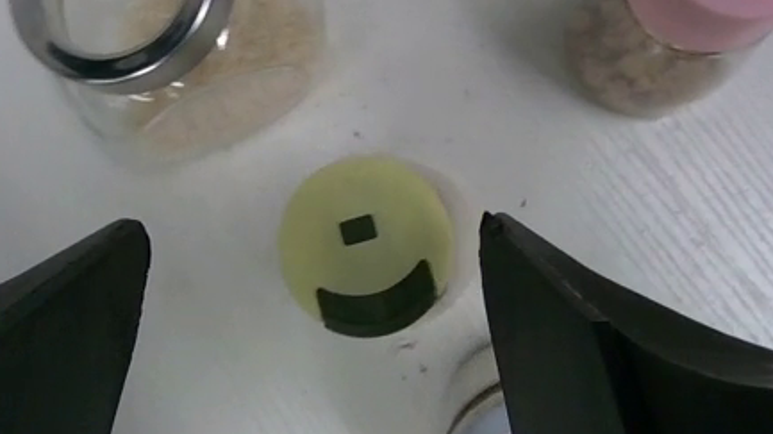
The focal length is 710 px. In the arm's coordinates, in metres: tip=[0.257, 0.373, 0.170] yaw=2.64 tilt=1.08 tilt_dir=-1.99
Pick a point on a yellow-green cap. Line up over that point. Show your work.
Yellow-green cap: pixel (368, 245)
Spot straight below the gripper: (341, 241)
Gap right in the picture ≈ 0.008 m
Gap up in the picture ≈ -0.001 m
Picture right, in the arm's axes = (cos(yaw), sin(yaw)) = (cos(2.64), sin(2.64)) = (-0.877, 0.481)
Picture up, in the arm's axes = (-sin(yaw), cos(yaw)) = (-0.481, -0.877)
Move = gap right × picture right + gap up × picture up = 0.008 × (-0.877, 0.481) + (-0.001) × (-0.481, -0.877) = (-0.007, 0.005) m
New position = tip + move = (0.257, 0.373) + (-0.007, 0.005) = (0.250, 0.378) m
Distance to move = √((-0.007)² + 0.005²) = 0.009 m
Lined up to begin with (within 0.02 m)? 0.009 < 0.02, so yes
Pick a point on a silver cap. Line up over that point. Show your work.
Silver cap: pixel (204, 25)
Spot straight below the gripper: (341, 241)
Gap right in the picture ≈ -0.039 m
Gap up in the picture ≈ 0.063 m
Picture right, in the arm's axes = (cos(yaw), sin(yaw)) = (cos(2.64), sin(2.64)) = (-0.877, 0.481)
Picture up, in the arm's axes = (-sin(yaw), cos(yaw)) = (-0.481, -0.877)
Move = gap right × picture right + gap up × picture up = -0.039 × (-0.877, 0.481) + 0.063 × (-0.481, -0.877) = (0.004, -0.074) m
New position = tip + move = (0.257, 0.373) + (0.004, -0.074) = (0.261, 0.299) m
Distance to move = √(0.004² + (-0.074)²) = 0.074 m
Lined up to begin with (within 0.02 m)? 0.074 ≥ 0.02, so no
